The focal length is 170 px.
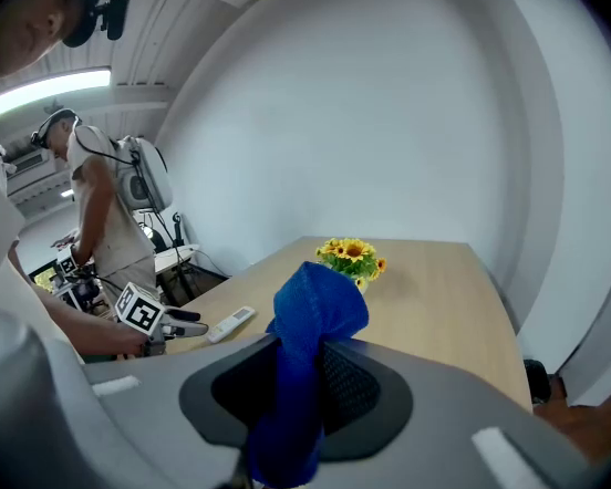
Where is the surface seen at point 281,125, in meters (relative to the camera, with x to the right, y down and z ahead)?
(-0.142, -0.728, 0.906)

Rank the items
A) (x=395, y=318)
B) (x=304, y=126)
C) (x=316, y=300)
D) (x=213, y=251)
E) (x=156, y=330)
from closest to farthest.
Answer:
(x=316, y=300) → (x=156, y=330) → (x=395, y=318) → (x=304, y=126) → (x=213, y=251)

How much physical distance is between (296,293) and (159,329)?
0.366m

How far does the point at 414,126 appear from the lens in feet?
1.876

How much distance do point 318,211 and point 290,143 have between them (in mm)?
446

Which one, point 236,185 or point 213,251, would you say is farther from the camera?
point 213,251

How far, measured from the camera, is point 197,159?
1.493 m

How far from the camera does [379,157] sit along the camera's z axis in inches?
27.80

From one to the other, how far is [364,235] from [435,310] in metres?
0.585

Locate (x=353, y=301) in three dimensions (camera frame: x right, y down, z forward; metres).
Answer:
(0.032, 0.038, 0.105)

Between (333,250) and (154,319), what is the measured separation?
457mm

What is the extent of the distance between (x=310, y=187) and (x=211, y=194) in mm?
1138

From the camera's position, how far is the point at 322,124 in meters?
0.784

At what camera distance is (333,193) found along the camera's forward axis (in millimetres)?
892

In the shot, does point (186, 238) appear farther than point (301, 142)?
Yes

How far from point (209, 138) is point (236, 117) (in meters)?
0.431

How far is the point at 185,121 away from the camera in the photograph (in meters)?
1.407

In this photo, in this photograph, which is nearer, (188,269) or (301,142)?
(301,142)

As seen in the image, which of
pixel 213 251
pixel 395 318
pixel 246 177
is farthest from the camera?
pixel 213 251

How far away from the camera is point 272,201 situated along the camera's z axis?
114.4 cm

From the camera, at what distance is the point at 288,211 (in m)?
1.101

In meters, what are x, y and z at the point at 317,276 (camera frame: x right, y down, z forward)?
(0.008, 0.020, 0.107)

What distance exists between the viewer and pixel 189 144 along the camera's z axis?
1.489 m
